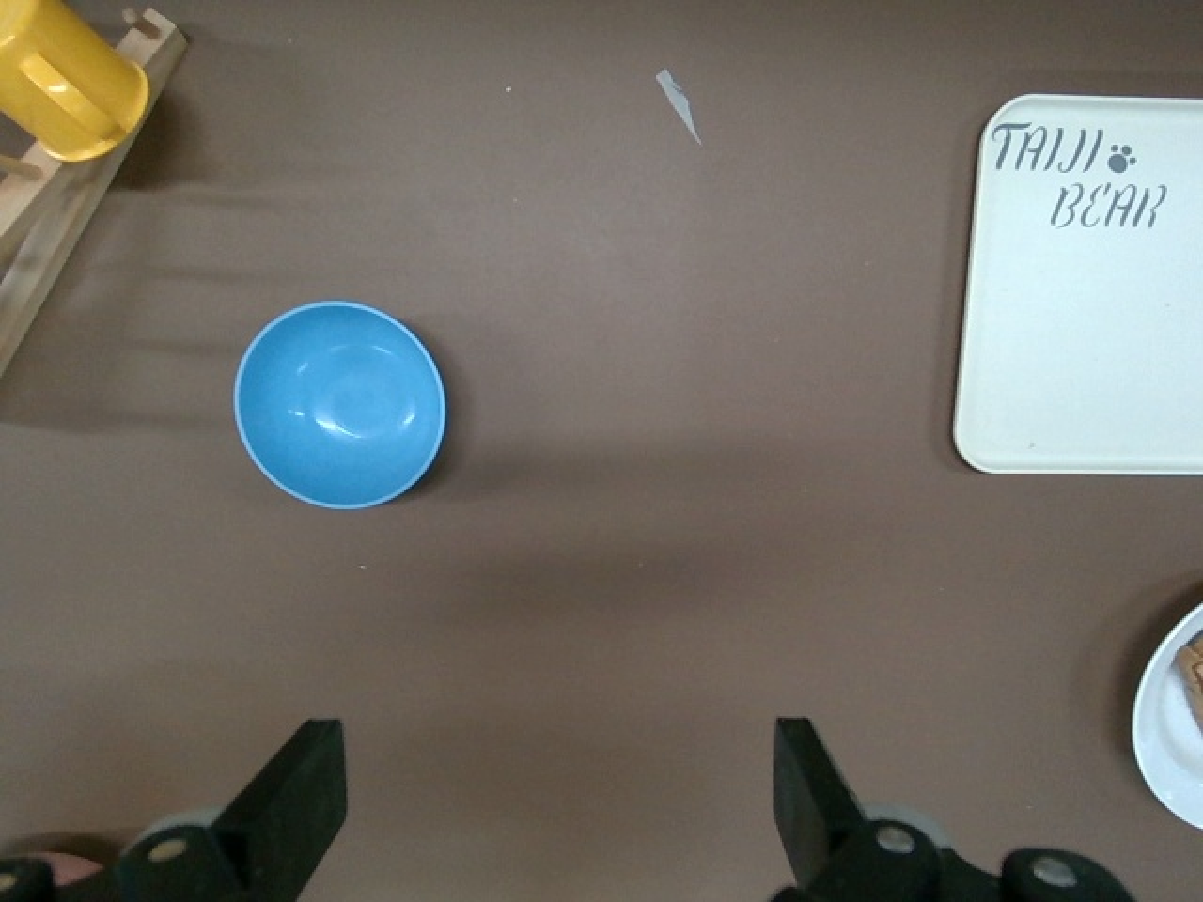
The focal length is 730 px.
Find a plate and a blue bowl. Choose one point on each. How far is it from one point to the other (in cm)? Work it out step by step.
Plate: at (1079, 380), depth ≈ 53.7 cm
Blue bowl: at (341, 399), depth ≈ 50.9 cm
Offset across the image ≈ 53.8 cm
Depth offset = 53.7 − 50.9 = 2.8 cm
Distance = √(offset across the image² + depth offset²) = √(53.8² + 2.8²) = 53.9 cm
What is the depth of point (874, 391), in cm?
53.4
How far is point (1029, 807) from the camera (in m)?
0.597
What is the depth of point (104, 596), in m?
0.537
